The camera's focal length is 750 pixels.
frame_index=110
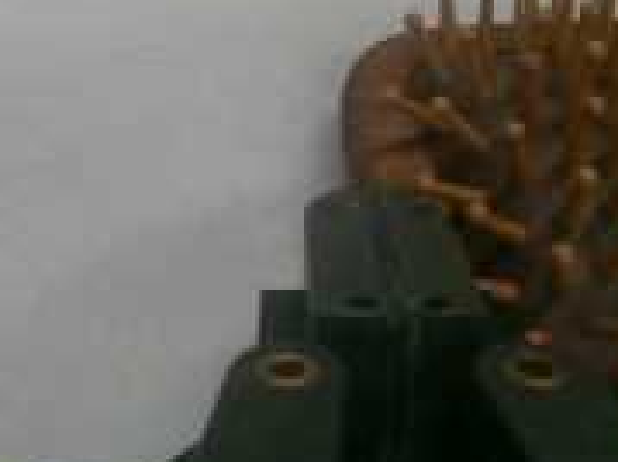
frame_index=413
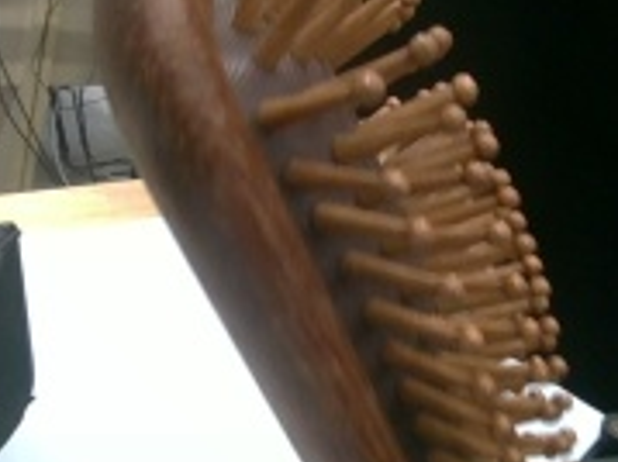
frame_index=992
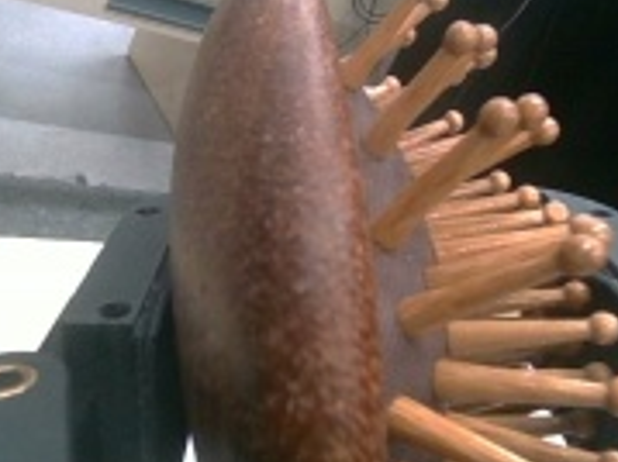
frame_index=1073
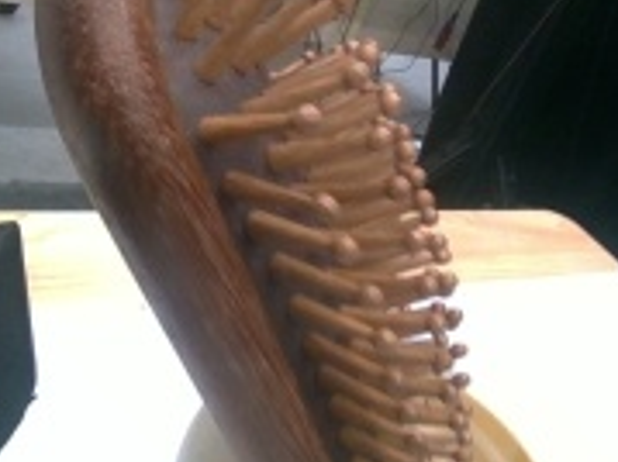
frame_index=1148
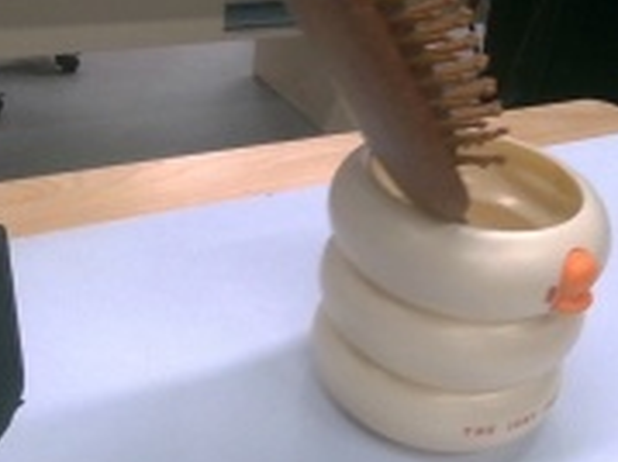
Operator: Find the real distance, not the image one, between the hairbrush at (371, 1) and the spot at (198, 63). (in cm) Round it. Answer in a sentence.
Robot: Going straight from the hairbrush at (371, 1) to the spot at (198, 63) covers 213 cm.
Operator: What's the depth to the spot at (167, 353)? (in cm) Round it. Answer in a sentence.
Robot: The z-distance from the camera to the spot at (167, 353) is 32 cm.
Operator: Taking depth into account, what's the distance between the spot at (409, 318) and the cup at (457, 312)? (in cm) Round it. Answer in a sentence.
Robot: The direct distance between the spot at (409, 318) and the cup at (457, 312) works out to 2 cm.
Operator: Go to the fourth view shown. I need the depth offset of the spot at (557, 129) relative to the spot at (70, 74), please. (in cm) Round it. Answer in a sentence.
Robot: The spot at (557, 129) is more remote from the camera than the spot at (70, 74) by 135 cm.
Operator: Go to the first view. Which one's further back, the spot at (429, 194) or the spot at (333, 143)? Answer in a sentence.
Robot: Comparing the spot at (429, 194) with the spot at (333, 143), the object at greater depth is the spot at (333, 143).
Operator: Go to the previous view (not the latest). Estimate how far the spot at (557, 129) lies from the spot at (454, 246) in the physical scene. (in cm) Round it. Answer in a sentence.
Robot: The spot at (454, 246) and the spot at (557, 129) are 102 cm apart.
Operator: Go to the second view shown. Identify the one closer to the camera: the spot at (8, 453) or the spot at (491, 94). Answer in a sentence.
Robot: Measured from the camera, the closer of the spot at (8, 453) and the spot at (491, 94) is the spot at (8, 453).
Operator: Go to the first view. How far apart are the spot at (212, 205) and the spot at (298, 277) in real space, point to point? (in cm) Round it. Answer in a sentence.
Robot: From the spot at (212, 205) to the spot at (298, 277) it is 2 cm.
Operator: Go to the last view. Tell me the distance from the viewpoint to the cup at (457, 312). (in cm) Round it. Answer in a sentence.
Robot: The cup at (457, 312) appears at a camera distance of 25 cm.
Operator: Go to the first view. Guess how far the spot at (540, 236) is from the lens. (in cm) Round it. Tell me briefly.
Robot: The depth at the spot at (540, 236) is 10 cm.
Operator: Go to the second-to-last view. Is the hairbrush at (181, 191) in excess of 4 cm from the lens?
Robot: yes
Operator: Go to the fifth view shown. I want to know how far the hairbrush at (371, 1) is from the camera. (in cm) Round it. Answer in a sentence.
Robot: The camera sees the hairbrush at (371, 1) at a depth of 19 cm.
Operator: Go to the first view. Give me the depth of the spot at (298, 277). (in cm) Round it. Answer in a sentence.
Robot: The spot at (298, 277) appears at a camera distance of 12 cm.
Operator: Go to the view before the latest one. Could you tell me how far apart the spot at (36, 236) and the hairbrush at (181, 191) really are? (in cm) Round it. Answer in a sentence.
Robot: The hairbrush at (181, 191) lies at a distance from the spot at (36, 236) of about 32 cm.
